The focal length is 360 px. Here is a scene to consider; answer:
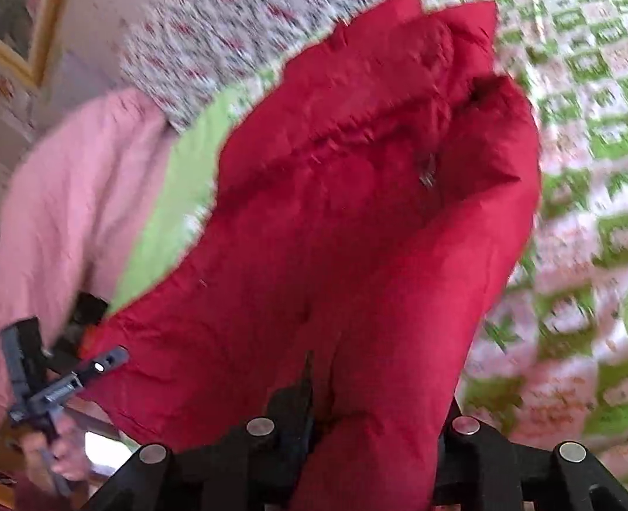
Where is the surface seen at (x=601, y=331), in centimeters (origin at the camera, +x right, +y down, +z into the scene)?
(13.9, 3.7, 13.1)

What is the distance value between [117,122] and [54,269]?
0.408 meters

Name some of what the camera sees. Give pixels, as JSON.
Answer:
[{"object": "jacket", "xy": [369, 226]}]

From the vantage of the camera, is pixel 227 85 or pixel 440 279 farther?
pixel 227 85

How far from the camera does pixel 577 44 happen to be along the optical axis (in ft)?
0.754

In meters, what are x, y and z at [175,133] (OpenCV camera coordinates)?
(-0.419, -0.361, 0.979)

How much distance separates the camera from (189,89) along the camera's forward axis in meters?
0.797

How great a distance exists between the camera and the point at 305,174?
39.7 cm

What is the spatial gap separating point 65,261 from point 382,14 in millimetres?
815

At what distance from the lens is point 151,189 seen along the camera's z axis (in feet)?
3.097

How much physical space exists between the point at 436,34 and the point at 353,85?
10.7cm

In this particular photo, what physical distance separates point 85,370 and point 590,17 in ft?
2.128

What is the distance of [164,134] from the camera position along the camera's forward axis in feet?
3.201

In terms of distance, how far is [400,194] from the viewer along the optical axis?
0.296 meters

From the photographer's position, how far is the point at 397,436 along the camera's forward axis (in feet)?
0.225

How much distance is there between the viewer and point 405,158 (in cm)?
31.2

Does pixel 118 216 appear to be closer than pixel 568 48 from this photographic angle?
No

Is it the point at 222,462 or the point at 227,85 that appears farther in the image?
the point at 227,85
